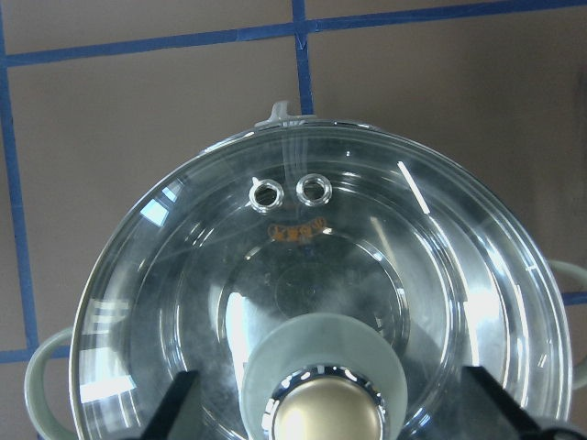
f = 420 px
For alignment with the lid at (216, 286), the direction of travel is left.
